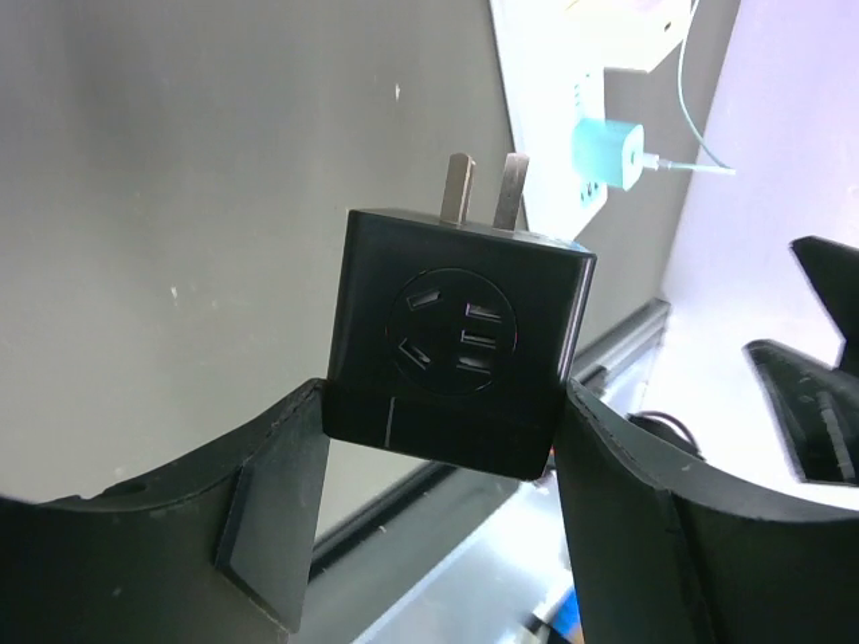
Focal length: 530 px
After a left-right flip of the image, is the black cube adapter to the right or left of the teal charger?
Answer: right
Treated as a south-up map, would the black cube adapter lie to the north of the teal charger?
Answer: yes
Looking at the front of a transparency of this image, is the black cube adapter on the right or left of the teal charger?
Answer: left
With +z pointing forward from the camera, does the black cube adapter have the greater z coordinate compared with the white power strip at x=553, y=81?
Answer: no
